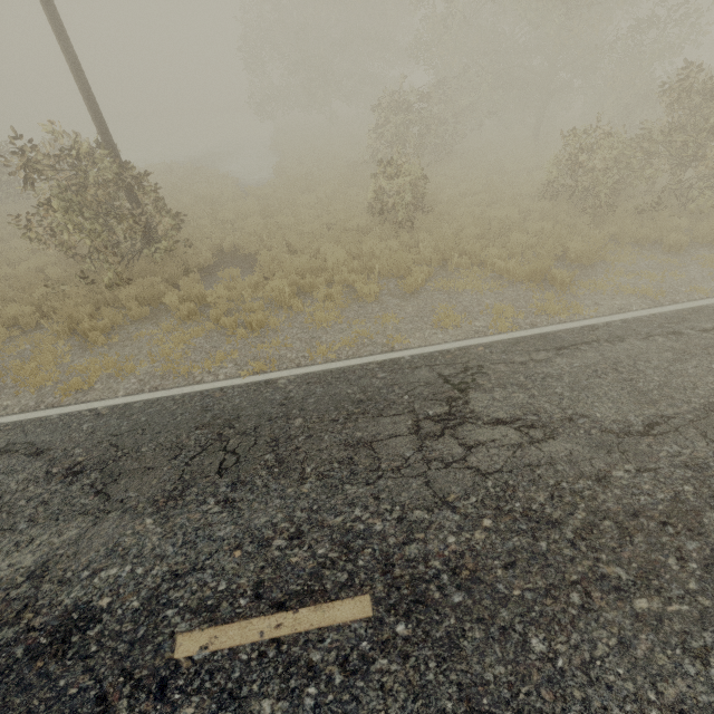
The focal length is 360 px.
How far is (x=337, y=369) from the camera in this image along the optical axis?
6.06 metres

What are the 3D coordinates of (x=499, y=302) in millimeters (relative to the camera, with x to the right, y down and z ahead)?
(3012, -1146, 7559)

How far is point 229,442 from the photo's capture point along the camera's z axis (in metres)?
4.96

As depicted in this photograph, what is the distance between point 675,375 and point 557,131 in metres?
19.1

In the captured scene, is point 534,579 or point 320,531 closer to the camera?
point 534,579

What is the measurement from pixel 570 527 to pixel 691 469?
1708 millimetres

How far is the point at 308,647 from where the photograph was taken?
3086 millimetres

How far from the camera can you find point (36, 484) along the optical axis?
15.3 ft

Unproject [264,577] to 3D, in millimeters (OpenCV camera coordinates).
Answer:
(-914, 2189, 3547)

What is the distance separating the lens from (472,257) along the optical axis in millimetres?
8883

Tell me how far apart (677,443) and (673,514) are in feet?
3.51

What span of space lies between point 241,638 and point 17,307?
9.02 meters

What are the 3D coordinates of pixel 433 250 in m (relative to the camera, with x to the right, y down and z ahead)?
(2.07, -2.88, 9.66)

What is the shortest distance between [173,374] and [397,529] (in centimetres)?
495

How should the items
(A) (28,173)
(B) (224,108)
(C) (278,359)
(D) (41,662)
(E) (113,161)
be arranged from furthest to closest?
1. (B) (224,108)
2. (E) (113,161)
3. (A) (28,173)
4. (C) (278,359)
5. (D) (41,662)

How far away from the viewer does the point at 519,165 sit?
15836 millimetres

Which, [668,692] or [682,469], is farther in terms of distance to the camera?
[682,469]

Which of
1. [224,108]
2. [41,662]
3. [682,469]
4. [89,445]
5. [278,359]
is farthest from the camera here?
[224,108]

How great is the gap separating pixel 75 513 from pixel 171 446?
1225 millimetres

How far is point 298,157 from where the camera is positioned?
19469 mm

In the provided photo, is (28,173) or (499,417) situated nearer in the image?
(499,417)

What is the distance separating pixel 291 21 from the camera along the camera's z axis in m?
26.8

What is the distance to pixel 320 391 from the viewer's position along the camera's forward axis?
5648mm
